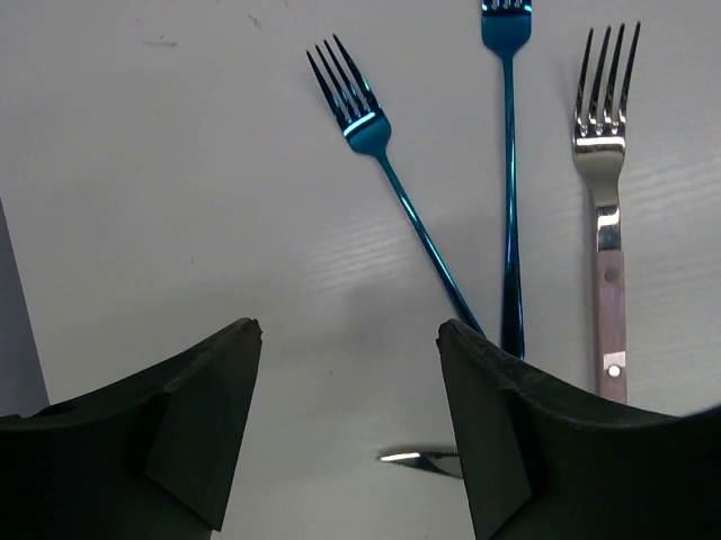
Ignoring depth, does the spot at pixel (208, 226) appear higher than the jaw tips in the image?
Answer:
Yes
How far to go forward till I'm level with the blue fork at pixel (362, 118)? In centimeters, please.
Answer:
12.3 cm
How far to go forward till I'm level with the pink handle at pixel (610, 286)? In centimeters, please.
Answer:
4.6 cm
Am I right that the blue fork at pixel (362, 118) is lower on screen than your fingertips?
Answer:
No
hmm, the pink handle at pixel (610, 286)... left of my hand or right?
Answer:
Right
